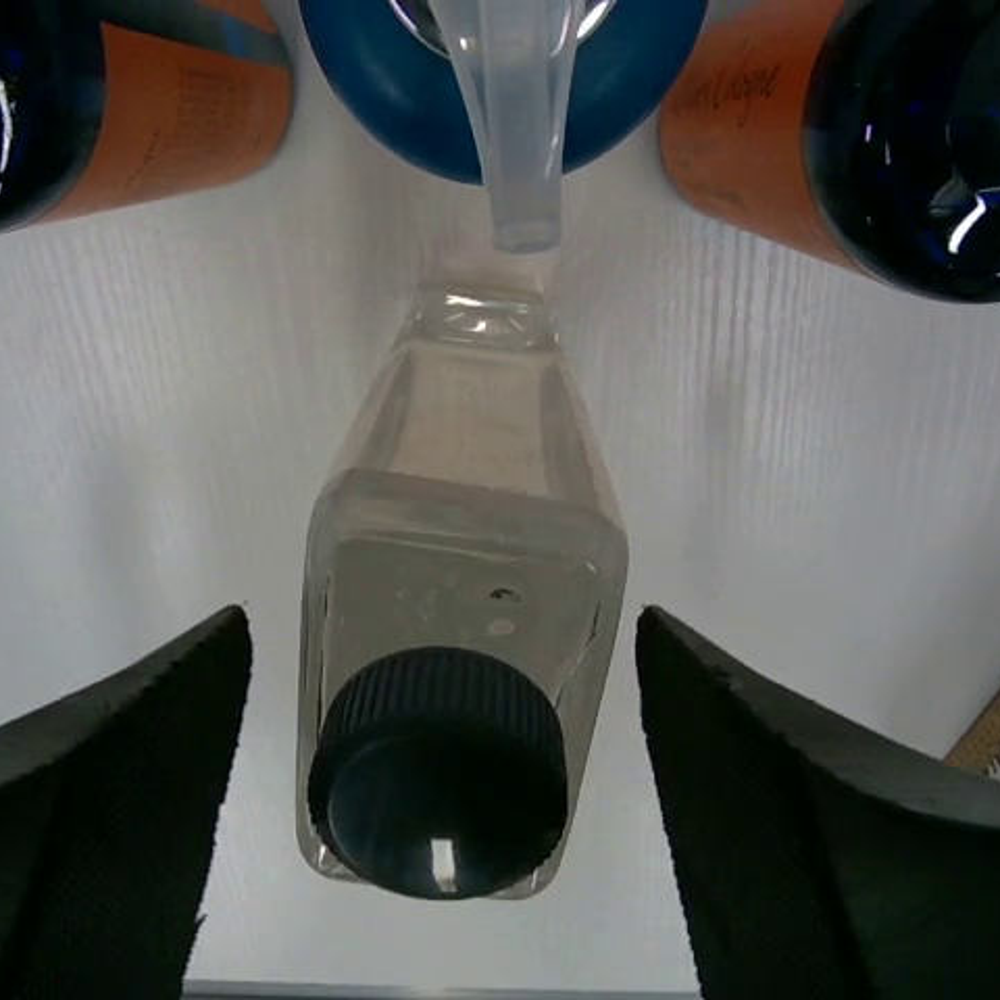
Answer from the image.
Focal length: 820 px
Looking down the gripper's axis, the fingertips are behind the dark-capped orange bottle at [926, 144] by 2.1 centimetres.
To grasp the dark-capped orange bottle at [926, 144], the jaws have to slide right.
